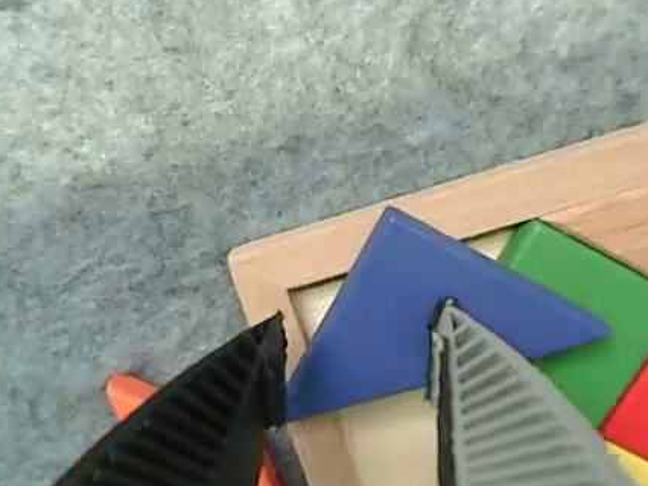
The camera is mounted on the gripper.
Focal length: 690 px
How far away does the spot at (516, 307) sit from the point where this was shot? Roughly is fine. Answer: 0.12m
How far away does the spot at (85, 307) sit from the point where this was shot? Roughly is fine. Answer: 0.14m
How far away does the spot at (619, 88) sit from the point where this was shot? Roughly is fine. Answer: 0.13m
How far away does the dark blue triangle located at (409, 306) sit from the point where this was shot? Roughly is fine. Answer: 0.13m
How far away does the spot at (28, 463) sit from the point where this was shot? Roughly is fine. Answer: 0.15m
